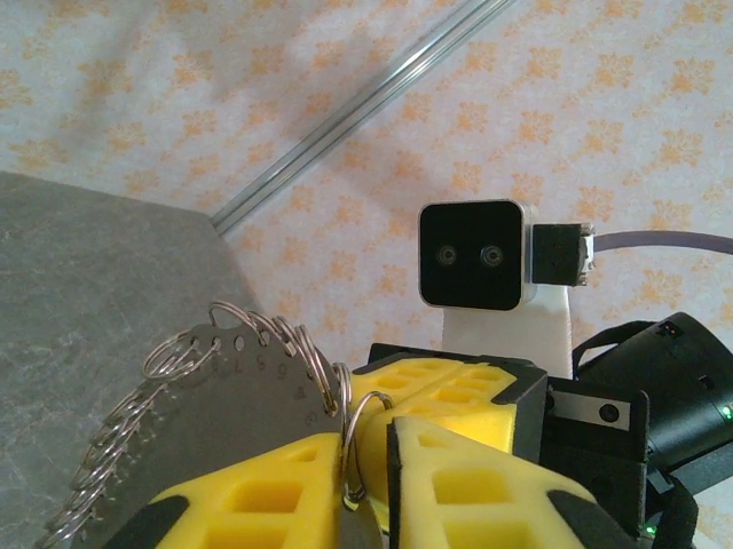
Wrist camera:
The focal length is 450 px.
viewer distance to pixel (116, 241) (cm):
58
depth of pixel (67, 375) (cm):
42
pixel (69, 366) depth estimate (cm):
43
depth separation pixel (521, 263) to pixel (52, 325) (cm):
28
shallower of pixel (267, 216) and pixel (589, 104):
pixel (589, 104)
Distance (pixel (267, 216), pixel (521, 263)) (cm):
71
